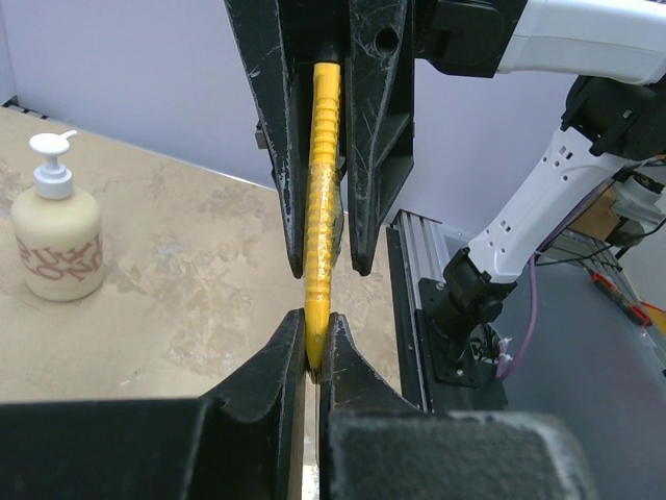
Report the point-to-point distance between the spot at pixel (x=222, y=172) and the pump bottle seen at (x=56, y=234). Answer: 43.2 cm
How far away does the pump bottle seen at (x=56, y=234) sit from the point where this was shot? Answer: 39.3 cm
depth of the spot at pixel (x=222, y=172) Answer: 79.8 cm
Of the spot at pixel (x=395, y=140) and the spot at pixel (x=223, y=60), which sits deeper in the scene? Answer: the spot at pixel (x=223, y=60)
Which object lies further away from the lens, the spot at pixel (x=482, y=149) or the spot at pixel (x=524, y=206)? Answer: the spot at pixel (x=482, y=149)
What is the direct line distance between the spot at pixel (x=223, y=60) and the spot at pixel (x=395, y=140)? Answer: 59.9 cm
